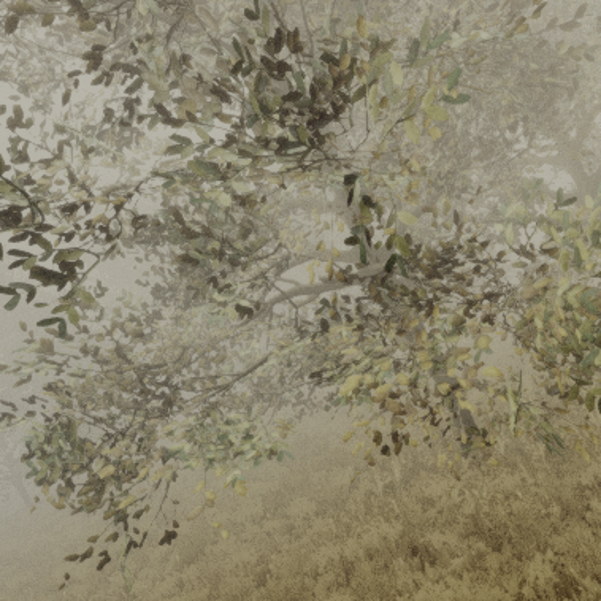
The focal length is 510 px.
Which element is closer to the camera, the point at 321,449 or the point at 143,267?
the point at 321,449

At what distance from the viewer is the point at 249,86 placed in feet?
16.4

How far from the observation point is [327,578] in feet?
24.8

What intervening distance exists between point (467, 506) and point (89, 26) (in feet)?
23.3

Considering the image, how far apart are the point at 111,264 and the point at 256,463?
1270 inches

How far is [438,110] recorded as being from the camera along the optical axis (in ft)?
10.4

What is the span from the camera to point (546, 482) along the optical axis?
22.3 feet

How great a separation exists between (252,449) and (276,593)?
6.82ft

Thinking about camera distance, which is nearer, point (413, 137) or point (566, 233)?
point (413, 137)

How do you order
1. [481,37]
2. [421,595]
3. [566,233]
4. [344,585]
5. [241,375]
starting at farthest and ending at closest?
[241,375] → [344,585] → [421,595] → [481,37] → [566,233]

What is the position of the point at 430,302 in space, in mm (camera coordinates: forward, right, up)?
(5504, 1443, -3)

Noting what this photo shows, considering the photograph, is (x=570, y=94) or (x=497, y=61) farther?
(x=570, y=94)

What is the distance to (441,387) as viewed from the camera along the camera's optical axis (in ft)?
17.5

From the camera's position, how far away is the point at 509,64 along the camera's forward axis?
25.1ft

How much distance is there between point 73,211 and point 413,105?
9.20 feet

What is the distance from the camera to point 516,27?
413 cm

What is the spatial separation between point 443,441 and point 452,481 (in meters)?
2.00

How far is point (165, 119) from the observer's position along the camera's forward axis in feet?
14.3

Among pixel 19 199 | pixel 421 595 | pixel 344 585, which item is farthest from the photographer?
pixel 344 585

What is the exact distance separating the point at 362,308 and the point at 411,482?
5006 mm

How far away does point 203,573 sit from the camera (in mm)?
9859

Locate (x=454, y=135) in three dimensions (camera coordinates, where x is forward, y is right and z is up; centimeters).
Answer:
(896, 282, 303)

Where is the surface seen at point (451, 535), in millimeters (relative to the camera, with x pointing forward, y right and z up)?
(7290, 2168, -3317)
